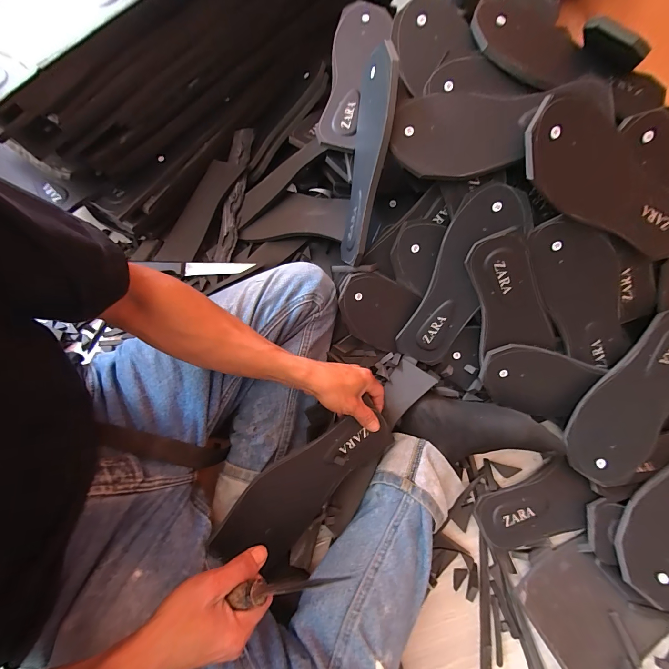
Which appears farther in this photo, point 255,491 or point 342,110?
point 342,110

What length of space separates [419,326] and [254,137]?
46.5 centimetres

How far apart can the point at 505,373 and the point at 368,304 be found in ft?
0.73

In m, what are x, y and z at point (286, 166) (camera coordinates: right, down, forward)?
(-0.083, -0.293, 0.539)

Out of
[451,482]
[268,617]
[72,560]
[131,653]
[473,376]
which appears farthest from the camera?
[473,376]

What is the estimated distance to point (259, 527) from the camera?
1.239 feet

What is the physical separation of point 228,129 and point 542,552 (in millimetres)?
861

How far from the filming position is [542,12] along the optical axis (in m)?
0.38

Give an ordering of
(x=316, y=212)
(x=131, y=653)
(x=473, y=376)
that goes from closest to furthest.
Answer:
(x=131, y=653)
(x=473, y=376)
(x=316, y=212)

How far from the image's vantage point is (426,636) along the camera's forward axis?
0.41 m

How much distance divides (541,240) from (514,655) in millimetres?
540

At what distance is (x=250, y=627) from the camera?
27.3 cm

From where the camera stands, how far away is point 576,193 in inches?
14.46

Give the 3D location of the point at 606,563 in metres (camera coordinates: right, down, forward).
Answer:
(0.361, 0.304, 0.410)

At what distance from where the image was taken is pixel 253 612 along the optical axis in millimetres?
279

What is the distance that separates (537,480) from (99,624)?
551mm

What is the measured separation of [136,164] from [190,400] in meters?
0.42

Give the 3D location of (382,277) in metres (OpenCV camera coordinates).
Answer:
(0.070, -0.083, 0.448)

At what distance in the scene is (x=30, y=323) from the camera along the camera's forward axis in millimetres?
243

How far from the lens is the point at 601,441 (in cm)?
43.0

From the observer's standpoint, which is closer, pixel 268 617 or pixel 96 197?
pixel 268 617

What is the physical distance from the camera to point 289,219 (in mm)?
553

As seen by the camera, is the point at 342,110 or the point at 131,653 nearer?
the point at 131,653
